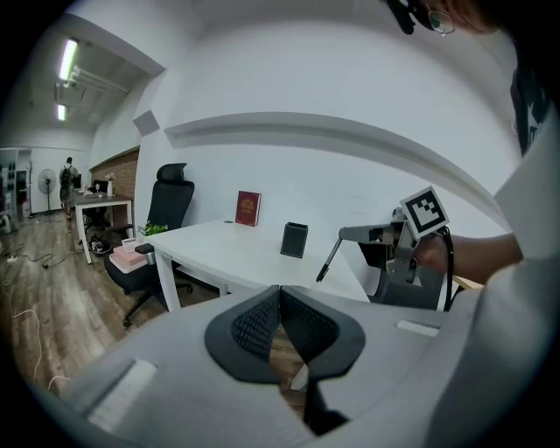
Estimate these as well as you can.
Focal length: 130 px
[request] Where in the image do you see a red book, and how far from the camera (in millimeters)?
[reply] (248,208), 860 mm
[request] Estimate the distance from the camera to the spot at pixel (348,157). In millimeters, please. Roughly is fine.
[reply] 755
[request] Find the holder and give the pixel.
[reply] (294,240)
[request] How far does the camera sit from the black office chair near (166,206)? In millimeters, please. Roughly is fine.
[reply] 852
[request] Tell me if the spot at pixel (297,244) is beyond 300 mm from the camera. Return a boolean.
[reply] true
